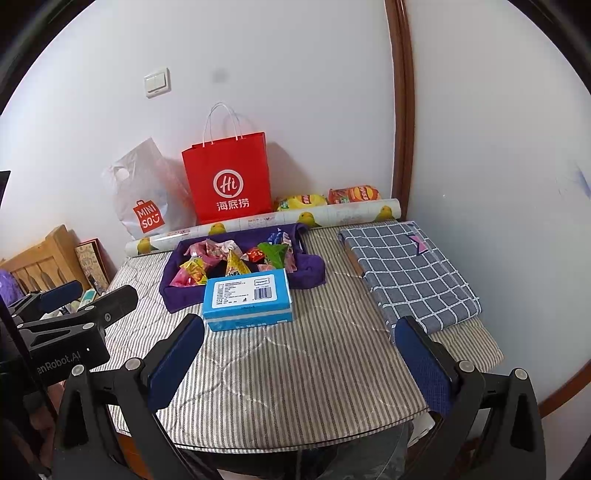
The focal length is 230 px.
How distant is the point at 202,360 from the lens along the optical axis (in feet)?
1.095

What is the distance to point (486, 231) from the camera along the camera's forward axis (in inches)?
16.86

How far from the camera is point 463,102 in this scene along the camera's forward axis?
375 mm

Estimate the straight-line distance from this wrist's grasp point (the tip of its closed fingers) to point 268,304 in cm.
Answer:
25.0

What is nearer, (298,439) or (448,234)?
(298,439)

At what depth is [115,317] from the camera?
0.103m

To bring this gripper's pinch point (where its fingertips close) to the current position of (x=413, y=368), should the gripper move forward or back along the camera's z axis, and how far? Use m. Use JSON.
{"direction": "back", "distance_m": 0.044}

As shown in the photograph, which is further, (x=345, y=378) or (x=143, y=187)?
(x=143, y=187)

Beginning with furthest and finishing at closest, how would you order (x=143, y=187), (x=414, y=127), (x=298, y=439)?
(x=414, y=127) → (x=143, y=187) → (x=298, y=439)

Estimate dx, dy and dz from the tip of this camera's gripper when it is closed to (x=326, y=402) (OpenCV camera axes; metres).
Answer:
(0.037, 0.182, 0.146)

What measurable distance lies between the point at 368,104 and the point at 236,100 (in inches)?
16.71

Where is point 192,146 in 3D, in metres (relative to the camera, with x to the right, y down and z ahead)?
(-0.316, -0.305, 0.560)

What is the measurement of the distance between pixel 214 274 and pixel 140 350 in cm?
24.1

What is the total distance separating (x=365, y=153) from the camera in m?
0.724

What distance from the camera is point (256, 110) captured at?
592mm

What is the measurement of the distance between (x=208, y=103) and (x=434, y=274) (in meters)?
0.776

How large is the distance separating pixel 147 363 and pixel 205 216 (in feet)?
2.063

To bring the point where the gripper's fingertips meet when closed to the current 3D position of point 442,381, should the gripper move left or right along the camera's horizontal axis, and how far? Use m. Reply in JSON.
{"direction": "right", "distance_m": 0.052}

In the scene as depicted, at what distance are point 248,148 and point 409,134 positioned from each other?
0.540 m

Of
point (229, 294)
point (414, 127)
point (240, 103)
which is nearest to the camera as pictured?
point (229, 294)

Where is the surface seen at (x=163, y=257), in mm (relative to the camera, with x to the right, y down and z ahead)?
(-409, 20, 590)

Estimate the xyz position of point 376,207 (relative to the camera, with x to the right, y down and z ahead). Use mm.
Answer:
(226, -131, 647)

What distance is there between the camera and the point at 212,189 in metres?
0.586

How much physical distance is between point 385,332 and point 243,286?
26.5 centimetres

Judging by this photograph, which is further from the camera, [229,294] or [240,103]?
[240,103]

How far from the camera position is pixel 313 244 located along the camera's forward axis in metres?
0.601

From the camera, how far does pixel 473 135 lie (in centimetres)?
38.8
